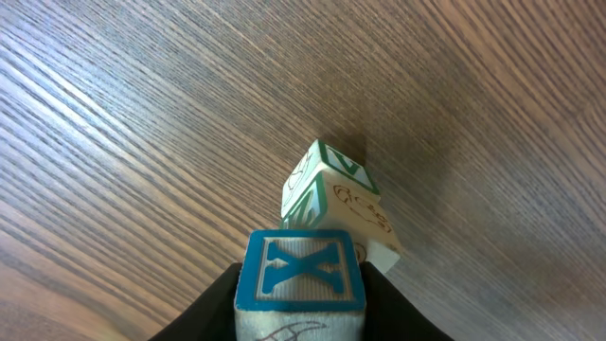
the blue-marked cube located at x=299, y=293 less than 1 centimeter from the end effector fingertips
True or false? False.
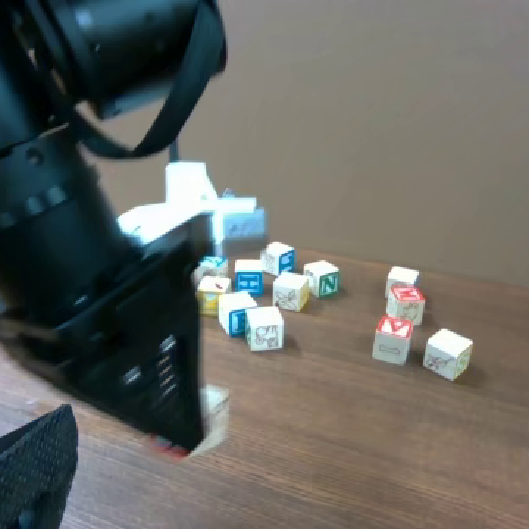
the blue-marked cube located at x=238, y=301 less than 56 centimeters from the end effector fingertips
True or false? True.
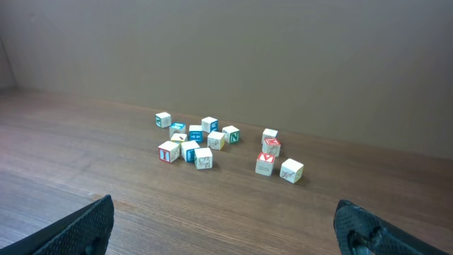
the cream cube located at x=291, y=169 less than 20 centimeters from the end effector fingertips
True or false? False.
